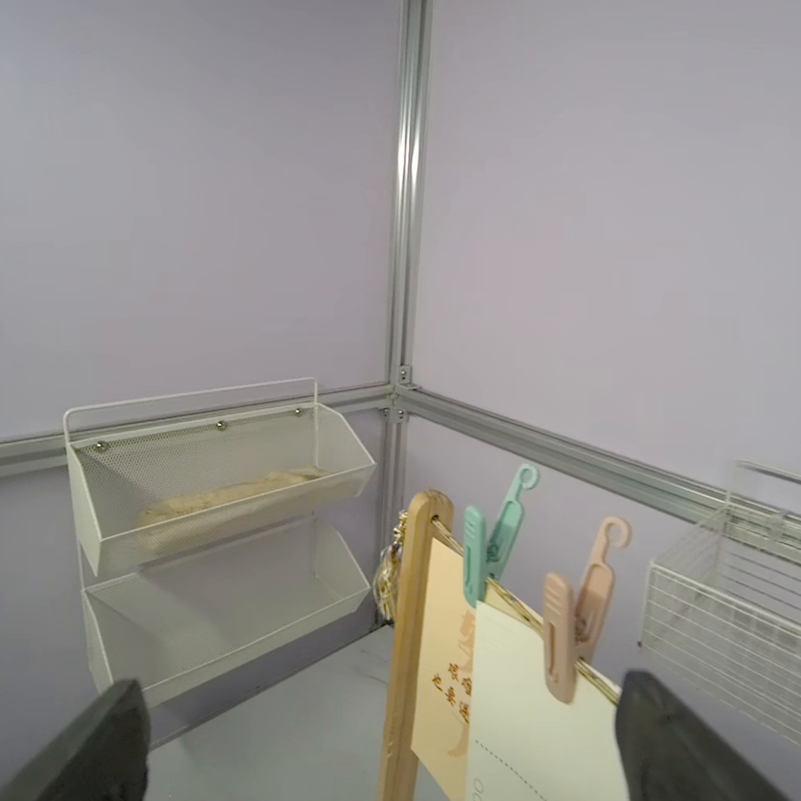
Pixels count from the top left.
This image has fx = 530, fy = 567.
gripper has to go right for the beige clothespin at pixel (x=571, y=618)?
yes

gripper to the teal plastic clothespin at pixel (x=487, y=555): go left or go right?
Easy: right.

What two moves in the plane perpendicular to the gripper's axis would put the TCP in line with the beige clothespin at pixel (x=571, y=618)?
Shift 82 mm right and 91 mm down.

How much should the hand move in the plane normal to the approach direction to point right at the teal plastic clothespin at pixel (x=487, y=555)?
Move 59 mm right and 111 mm down.

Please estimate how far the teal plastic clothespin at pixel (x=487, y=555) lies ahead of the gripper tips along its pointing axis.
The teal plastic clothespin at pixel (x=487, y=555): 162 mm.

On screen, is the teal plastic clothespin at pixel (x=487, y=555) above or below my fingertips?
The teal plastic clothespin at pixel (x=487, y=555) appears above the fingertips in the shot.

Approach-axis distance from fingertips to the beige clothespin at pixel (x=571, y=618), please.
About 103 mm along the axis.

